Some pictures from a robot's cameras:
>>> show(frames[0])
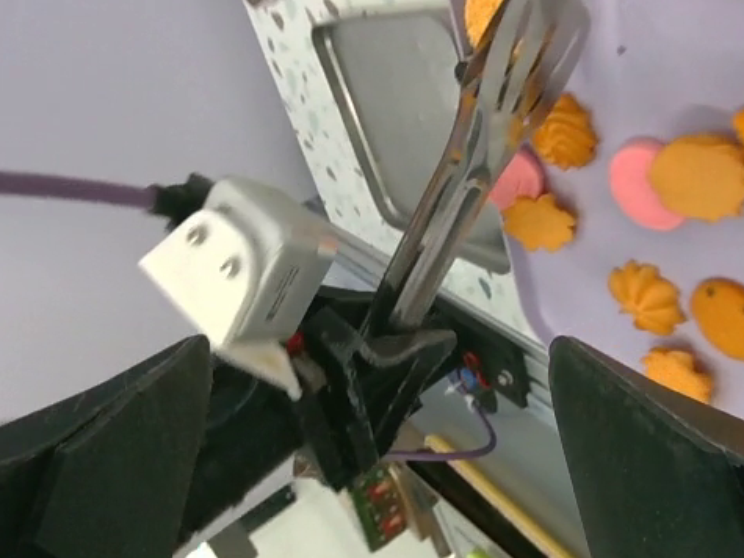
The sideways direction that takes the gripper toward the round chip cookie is right.
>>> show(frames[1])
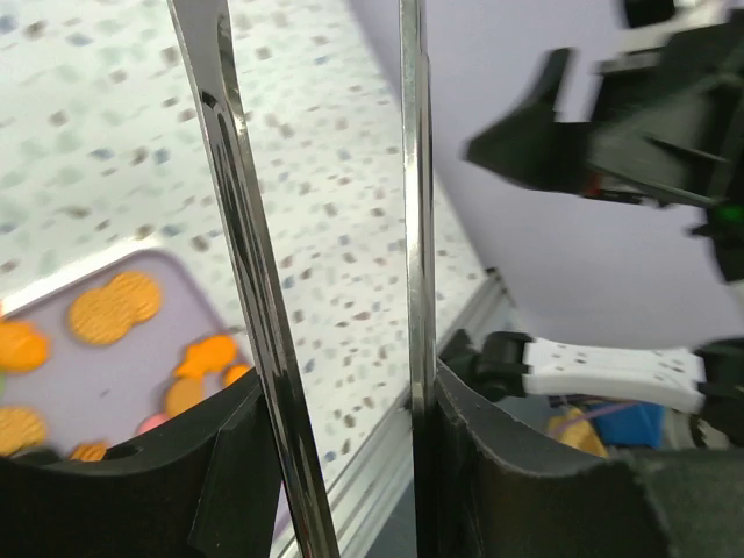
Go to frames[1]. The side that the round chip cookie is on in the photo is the left.
